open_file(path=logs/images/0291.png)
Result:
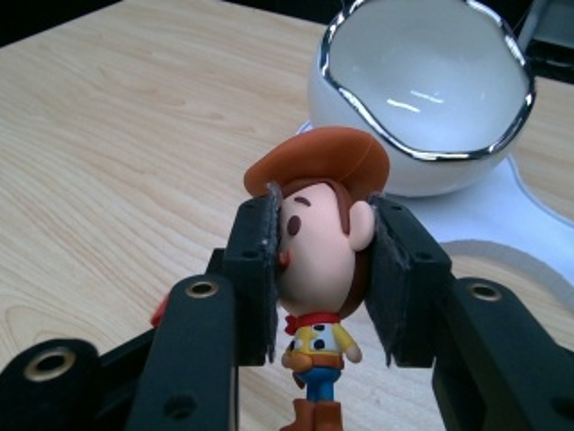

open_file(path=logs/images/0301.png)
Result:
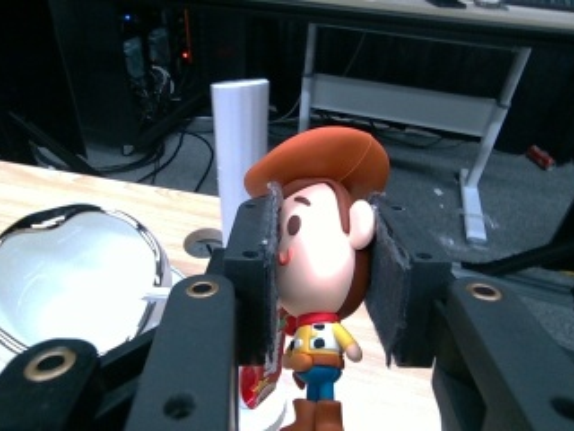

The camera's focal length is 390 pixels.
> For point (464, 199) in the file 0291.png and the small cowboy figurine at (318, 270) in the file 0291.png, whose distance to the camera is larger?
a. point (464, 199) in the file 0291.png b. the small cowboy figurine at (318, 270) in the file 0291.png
a.
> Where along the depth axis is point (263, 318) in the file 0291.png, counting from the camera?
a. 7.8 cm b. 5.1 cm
a.
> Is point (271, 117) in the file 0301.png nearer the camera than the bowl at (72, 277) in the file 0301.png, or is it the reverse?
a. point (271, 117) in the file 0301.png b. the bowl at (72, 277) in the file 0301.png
b.
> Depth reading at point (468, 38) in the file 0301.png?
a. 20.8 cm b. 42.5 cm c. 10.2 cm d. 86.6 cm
d.
